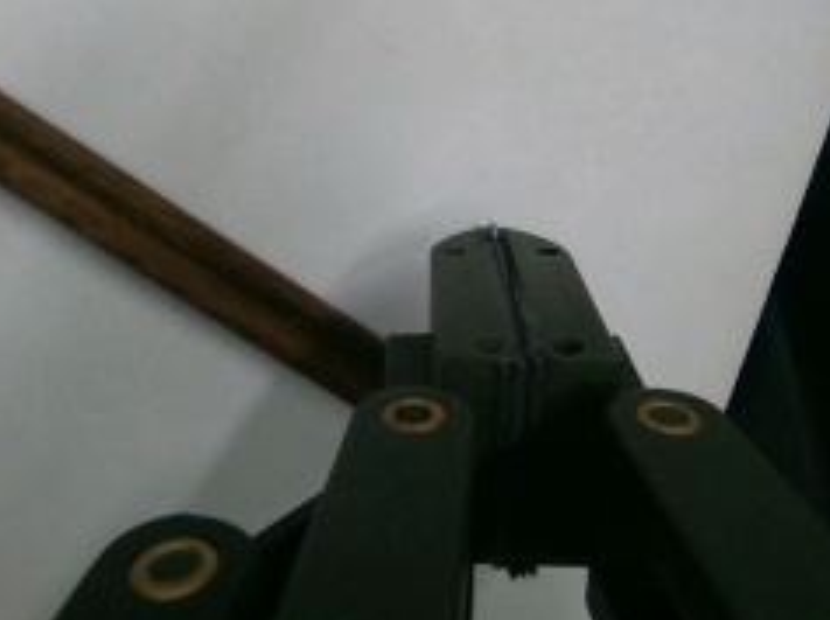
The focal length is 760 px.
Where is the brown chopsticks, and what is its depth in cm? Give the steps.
Location: (40, 166)
Endpoints: (3, 185), (44, 120)
Size in the image = √((44 - 3)² + (185 - 120)²) = 77 px
Actual size ≈ 1.1 cm
Depth = focal length × actual size / size in the image = 760 × 1.1 / 77 = 10.9 cm
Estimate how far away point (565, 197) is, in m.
0.126
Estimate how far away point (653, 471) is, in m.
0.061
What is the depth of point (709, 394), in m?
0.121
